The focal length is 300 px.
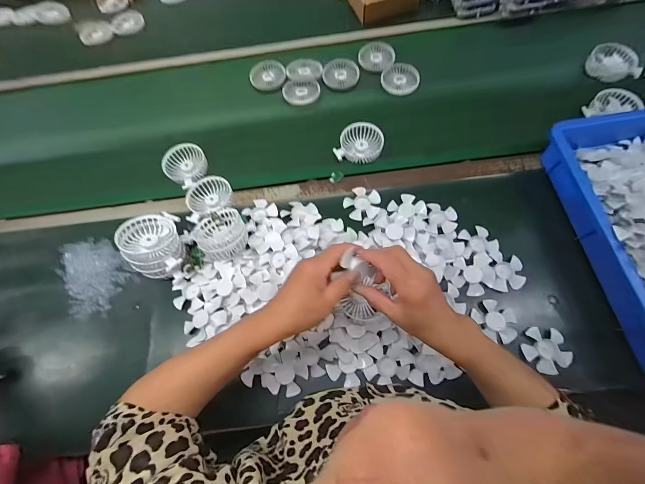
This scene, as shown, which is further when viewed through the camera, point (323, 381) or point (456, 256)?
point (456, 256)

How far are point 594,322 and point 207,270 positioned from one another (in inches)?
26.31

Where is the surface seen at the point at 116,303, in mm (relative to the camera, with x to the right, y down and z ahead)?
(-383, 114, 561)

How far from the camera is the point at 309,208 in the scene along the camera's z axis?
0.591 m

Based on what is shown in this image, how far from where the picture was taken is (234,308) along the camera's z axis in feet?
1.699

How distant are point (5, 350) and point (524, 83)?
1.021m

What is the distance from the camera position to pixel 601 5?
2.499 feet

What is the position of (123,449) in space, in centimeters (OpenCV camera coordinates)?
(-19.1, 19.9, 29.0)

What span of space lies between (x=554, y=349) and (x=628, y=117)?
0.452m

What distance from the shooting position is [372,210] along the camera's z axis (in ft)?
1.935

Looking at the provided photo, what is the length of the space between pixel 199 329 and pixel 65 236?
1.173 ft

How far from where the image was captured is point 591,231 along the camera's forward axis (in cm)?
50.7

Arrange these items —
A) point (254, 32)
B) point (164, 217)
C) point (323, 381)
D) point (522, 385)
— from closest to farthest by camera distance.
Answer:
1. point (522, 385)
2. point (323, 381)
3. point (164, 217)
4. point (254, 32)

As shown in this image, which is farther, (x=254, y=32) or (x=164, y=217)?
(x=254, y=32)

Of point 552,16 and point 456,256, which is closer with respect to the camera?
point 456,256

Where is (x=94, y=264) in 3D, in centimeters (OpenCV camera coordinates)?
(-44.0, 4.3, 58.5)

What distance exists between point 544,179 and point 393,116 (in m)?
0.352

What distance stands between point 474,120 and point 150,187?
31.78 inches

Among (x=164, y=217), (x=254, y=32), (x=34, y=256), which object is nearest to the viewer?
(x=164, y=217)

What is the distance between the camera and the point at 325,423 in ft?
1.035

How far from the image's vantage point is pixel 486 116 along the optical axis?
550mm

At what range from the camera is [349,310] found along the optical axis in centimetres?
49.8

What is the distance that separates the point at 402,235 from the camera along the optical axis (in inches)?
21.33
